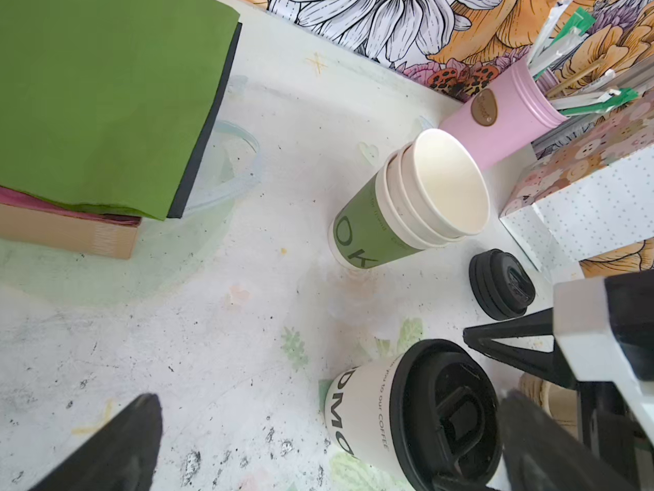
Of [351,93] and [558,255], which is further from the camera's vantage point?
[558,255]

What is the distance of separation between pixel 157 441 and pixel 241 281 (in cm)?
21.0

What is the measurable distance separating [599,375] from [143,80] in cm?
31.6

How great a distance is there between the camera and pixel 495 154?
1.721ft

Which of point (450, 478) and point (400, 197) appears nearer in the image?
point (450, 478)

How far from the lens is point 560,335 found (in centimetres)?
14.5

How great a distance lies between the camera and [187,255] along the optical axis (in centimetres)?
28.9

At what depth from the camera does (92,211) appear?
216mm

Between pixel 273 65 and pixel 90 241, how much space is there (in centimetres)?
28.8

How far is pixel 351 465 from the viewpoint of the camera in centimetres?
30.8

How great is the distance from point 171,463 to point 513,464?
0.223 metres

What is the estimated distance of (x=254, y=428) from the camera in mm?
276

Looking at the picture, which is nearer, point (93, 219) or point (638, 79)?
point (93, 219)

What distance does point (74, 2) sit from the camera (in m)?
0.244

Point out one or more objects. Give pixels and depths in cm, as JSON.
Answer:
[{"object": "takeout coffee", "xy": [363, 416], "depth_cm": 25.2}]

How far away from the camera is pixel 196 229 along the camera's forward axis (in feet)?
0.982

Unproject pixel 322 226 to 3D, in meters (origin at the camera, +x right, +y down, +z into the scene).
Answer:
(-0.005, -0.021, 0.372)

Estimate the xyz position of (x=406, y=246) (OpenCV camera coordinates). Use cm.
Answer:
(6.8, -0.1, 29.7)
